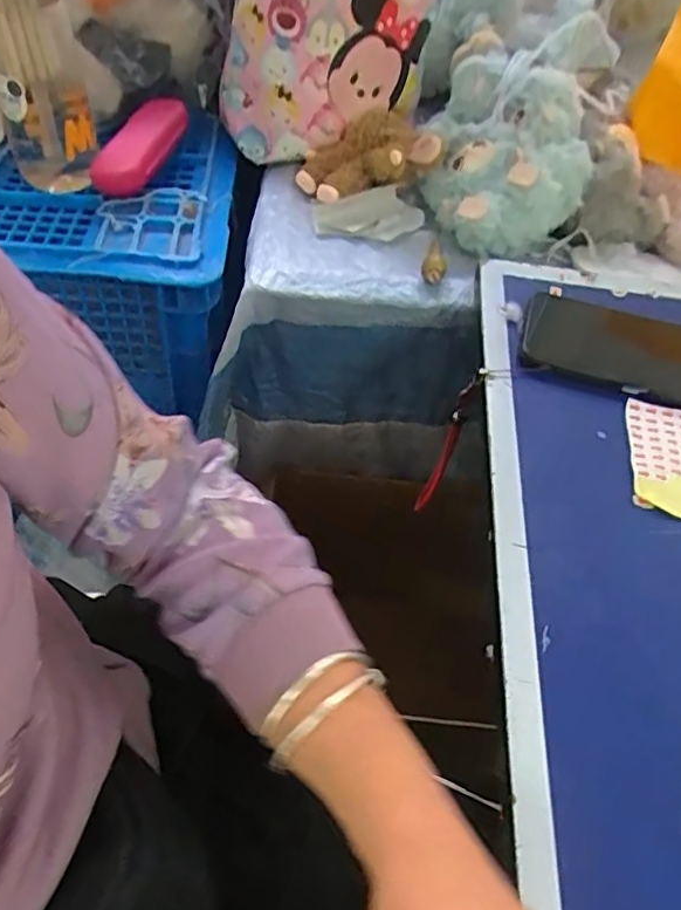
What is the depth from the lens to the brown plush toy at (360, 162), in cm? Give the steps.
Opposite edges: (308, 196), (413, 126)
Actual span parallel to the image plane ≈ 12.1 cm
Span in pixels = sqrt((413 - 308)^2 + (196 - 126)^2) = 126 px
Focal length ≈ 650 px
Distance = focal length * actual span / span in pixels = 650 * 12.1 / 126 = 62.4 cm
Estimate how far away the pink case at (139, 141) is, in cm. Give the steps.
Opposite edges: (182, 102), (100, 193)
Actual span parallel to the image plane ≈ 11.6 cm
Span in pixels = sqrt((182 - 100)^2 + (193 - 102)^2) = 122 px
Distance = focal length * actual span / span in pixels = 650 * 11.6 / 122 = 61.8 cm
